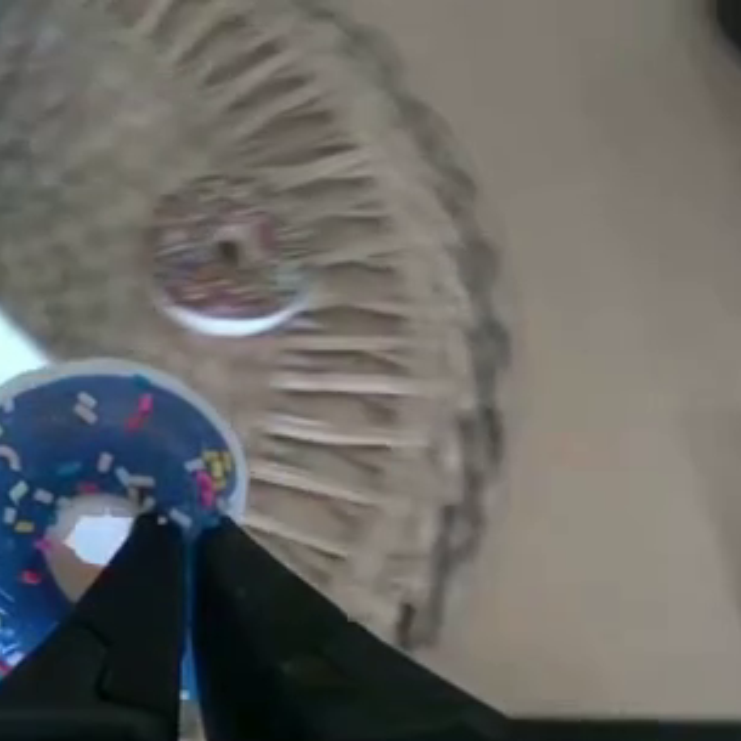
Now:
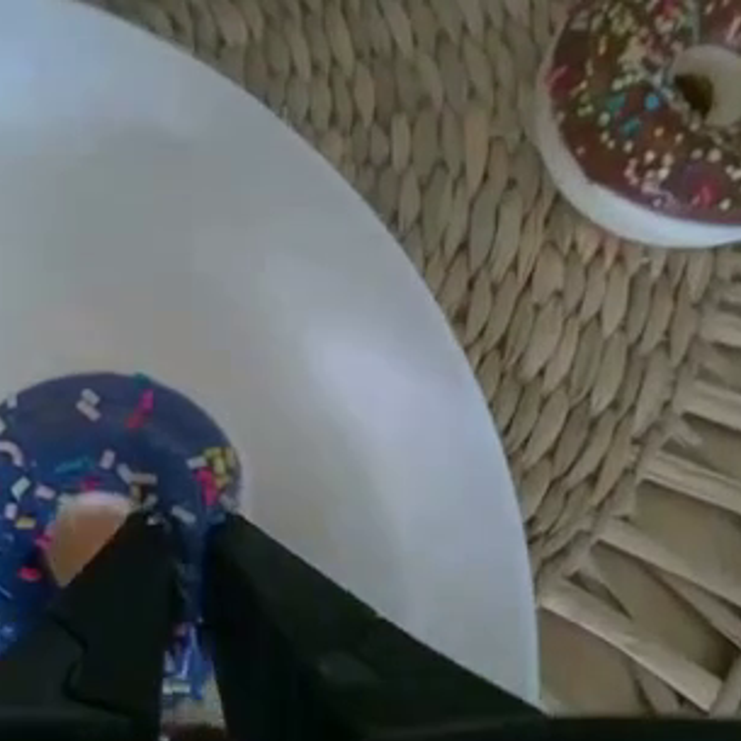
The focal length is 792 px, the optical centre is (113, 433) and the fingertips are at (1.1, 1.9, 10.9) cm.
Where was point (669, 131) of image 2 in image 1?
[205, 272]
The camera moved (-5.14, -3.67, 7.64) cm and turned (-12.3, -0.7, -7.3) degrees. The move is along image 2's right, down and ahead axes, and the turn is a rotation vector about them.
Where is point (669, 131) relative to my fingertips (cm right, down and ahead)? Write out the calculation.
Same point in image 1: (205, 272)
Lens distortion: small
Without the rotation = (205, 272) rotated by (12.3, 0.7, 7.3) degrees = (254, 99)
Parallax in x = 254 - 669 = -415 px
Pixels from centre = 254 - 113 = 141 px
Depth = (focal length * move right - pixels from centre * move ahead) / parallax = (792 * (-5.14) - 141 * 7.64) / (-415) = (-4070.88 - 1077.24) / (-415) = -5148.12 / (-415) = 12.4 cm
Right of the camera = (x - centre x) * depth / focal length = (669 - 113) * 12.4 / 792 = 8.7 cm
Down from the camera = (y - centre y) * depth / focal length = (131 - 433) * 12.4 / 792 = -4.7 cm
Offset = (right, down, depth) - fingertips = (8.7, -4.7, 12.4) - (1.1, 1.9, 10.9) = (7.6, -6.6, 1.5) cm
Between the fingers? no
